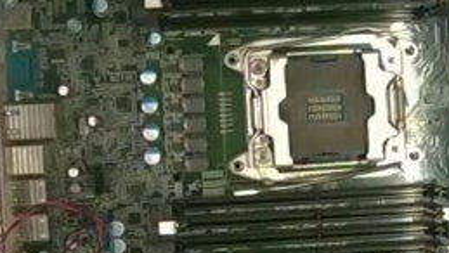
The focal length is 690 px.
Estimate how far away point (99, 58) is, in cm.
35.7
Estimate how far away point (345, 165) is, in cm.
36.0
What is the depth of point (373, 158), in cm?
35.8
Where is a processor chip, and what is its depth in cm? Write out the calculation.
Pixel: (326, 108)
Edge pixels: (324, 54), (329, 161)
Size in pixels = sqrt((329 - 324)^2 + (161 - 54)^2) = 107 px
Physical size ≈ 5.6 cm
Depth = focal length * physical size / size in pixels = 690 * 5.6 / 107 = 36.1 cm
